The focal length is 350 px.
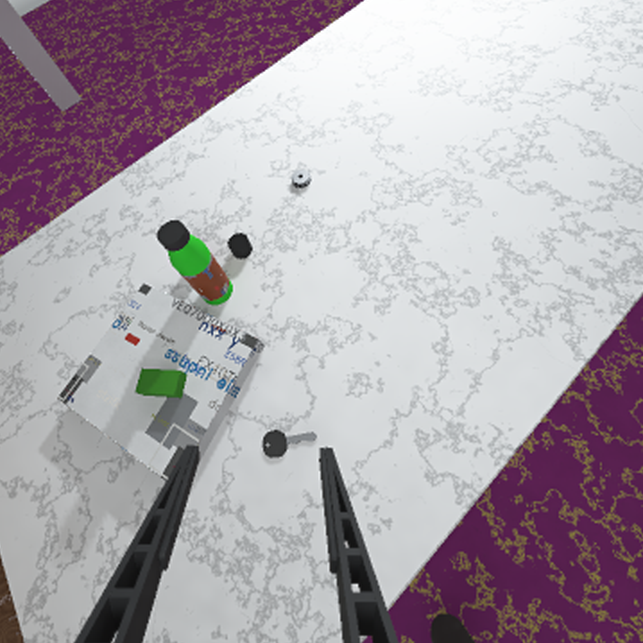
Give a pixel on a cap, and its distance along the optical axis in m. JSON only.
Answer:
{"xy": [240, 246], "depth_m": 0.452}

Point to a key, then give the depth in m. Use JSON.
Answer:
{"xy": [282, 443], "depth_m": 0.382}

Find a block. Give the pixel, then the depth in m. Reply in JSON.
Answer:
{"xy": [162, 382], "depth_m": 0.368}

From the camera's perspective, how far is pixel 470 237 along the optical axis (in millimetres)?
452

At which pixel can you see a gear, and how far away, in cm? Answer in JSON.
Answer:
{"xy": [301, 178], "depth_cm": 49.9}

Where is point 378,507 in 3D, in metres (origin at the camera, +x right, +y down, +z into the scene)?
(0.045, 0.164, 0.360)

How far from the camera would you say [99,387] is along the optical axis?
39.1 cm

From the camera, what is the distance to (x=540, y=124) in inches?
20.00

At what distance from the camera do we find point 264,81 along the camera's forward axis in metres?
0.611

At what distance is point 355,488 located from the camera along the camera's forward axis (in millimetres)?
367

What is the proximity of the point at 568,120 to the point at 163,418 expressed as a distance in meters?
0.658

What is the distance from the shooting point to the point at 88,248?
1.648 feet

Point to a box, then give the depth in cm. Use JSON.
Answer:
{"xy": [172, 346], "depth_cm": 40.1}

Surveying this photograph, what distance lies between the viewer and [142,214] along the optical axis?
1.698 feet

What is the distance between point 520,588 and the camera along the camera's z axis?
1055mm

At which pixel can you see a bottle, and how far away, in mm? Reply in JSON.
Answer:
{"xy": [196, 262], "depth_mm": 359}

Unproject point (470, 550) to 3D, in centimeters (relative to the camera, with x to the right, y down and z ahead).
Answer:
(37.0, 58.5, 108.6)
